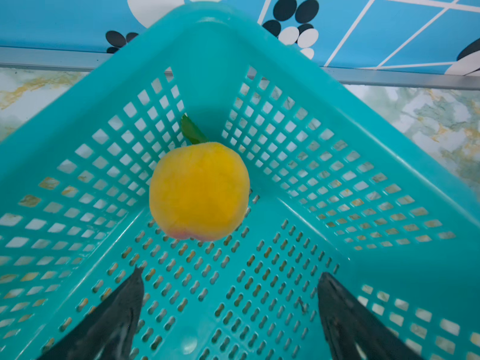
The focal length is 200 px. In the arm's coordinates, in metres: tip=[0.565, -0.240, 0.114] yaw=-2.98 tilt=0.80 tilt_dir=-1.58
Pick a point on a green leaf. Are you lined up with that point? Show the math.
Green leaf: pixel (192, 131)
Where the gripper would land if it went straight down: (209, 262)
Error right in the image ≈ -0.020 m
Error up in the image ≈ 0.107 m
Image right, in the arm's axes = (cos(yaw), sin(yaw)) = (cos(-2.98), sin(-2.98)) = (-0.987, -0.161)
Image up, in the arm's axes = (-sin(yaw), cos(yaw)) = (0.161, -0.987)
Move = error right · image right + error up · image up = -0.020 · (-0.987, -0.161) + 0.107 · (0.161, -0.987) = (0.037, -0.102) m
New position = tip + move = (0.565, -0.240) + (0.037, -0.102) = (0.602, -0.342) m
Distance to move = √(0.037² + (-0.102)²) = 0.109 m
Lined up (within 0.02 m)? 0.109 ≥ 0.02, so no
